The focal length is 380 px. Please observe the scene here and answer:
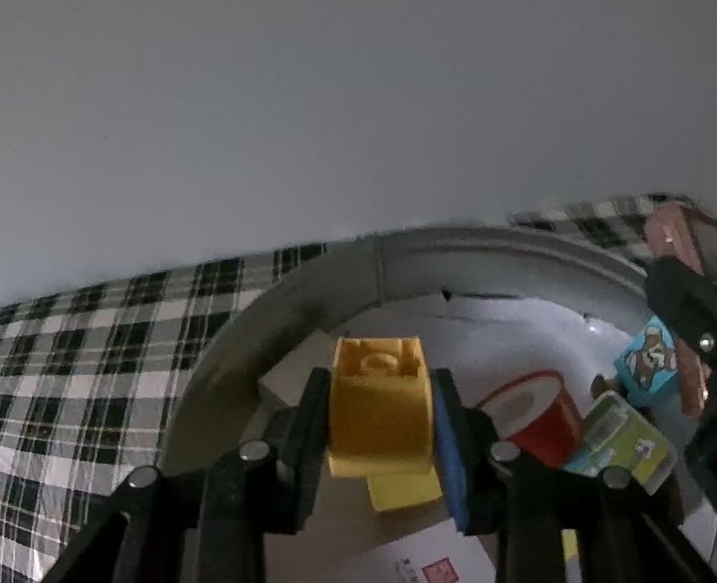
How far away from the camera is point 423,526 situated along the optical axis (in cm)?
13.4

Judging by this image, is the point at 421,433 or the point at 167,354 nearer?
the point at 421,433

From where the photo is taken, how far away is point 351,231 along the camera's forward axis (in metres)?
0.319

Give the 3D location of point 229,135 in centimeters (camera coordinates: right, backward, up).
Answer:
(-9.4, -24.5, 11.2)

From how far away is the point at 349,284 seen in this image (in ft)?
0.693

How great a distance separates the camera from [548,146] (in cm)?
28.9

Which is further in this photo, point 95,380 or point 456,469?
point 95,380

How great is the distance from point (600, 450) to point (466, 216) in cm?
24.6

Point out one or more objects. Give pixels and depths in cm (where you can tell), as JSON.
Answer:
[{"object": "green-and-white flat pack", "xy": [618, 443], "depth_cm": 12.5}, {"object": "chunky yellow plastic block", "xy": [378, 400], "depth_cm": 11.3}, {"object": "pale yellow block", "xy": [402, 489], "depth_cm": 13.6}, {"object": "red stamp", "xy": [440, 574], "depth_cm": 10.8}, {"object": "cartoon bear", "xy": [648, 363], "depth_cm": 14.8}, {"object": "black-and-white checked bed cover", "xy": [21, 369]}]

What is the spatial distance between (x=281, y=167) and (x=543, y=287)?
20.4cm

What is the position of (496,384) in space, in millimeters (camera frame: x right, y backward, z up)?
(77, -199, -53)

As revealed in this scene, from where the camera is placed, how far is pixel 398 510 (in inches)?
5.43

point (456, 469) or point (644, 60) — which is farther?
point (644, 60)

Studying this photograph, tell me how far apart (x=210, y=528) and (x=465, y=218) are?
12.70 inches

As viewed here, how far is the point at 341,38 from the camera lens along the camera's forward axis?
0.210 meters

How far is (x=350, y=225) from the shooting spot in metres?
0.316

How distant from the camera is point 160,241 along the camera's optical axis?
0.959ft

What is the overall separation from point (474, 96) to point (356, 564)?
0.981 ft
